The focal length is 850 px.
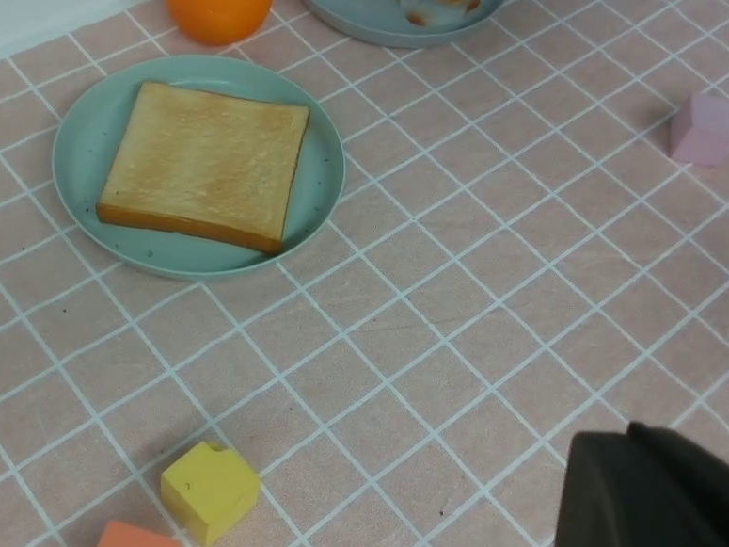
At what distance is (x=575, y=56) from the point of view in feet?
2.403

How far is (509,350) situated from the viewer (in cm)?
53.9

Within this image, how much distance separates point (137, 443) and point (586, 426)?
260 millimetres

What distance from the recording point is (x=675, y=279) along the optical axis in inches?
23.52

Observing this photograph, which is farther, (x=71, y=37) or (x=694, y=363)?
(x=71, y=37)

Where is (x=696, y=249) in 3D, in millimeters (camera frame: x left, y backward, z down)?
(-230, -616, -16)

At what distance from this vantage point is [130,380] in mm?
481

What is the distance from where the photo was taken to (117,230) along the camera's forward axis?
21.16 inches

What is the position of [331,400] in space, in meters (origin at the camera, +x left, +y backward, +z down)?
(0.019, -0.495, 0.074)

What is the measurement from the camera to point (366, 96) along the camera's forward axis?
0.662 metres

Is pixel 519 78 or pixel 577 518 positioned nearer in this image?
pixel 577 518

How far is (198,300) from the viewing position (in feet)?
1.711

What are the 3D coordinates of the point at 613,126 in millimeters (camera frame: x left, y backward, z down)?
(-193, -685, -115)

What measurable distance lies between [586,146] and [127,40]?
36.3cm

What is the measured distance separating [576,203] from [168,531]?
1.207ft

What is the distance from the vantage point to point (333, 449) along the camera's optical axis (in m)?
0.477

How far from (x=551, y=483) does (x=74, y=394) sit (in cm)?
27.3

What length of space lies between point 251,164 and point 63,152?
125 mm

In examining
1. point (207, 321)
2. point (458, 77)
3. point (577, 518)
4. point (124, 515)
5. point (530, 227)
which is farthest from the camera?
point (458, 77)

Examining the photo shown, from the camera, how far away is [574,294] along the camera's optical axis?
0.575 metres

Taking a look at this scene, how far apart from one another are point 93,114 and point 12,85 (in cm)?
7.8

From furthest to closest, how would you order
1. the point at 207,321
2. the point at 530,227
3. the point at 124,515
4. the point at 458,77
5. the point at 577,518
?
the point at 458,77, the point at 530,227, the point at 207,321, the point at 124,515, the point at 577,518

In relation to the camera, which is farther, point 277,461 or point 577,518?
point 277,461
